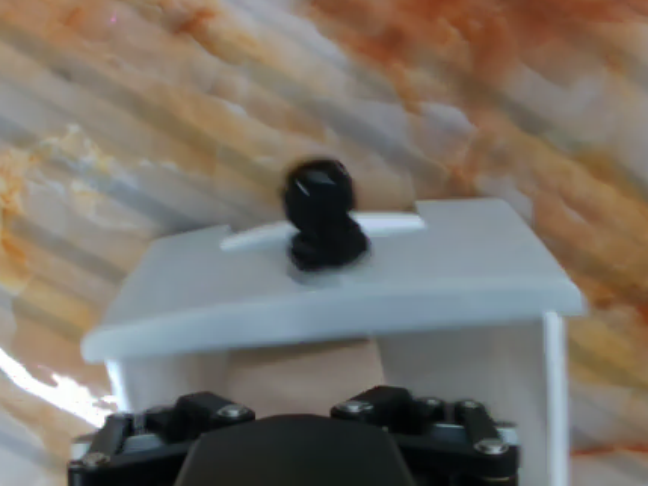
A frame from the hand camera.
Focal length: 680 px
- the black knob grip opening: 0.9 inches.
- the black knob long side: 1.5 inches.
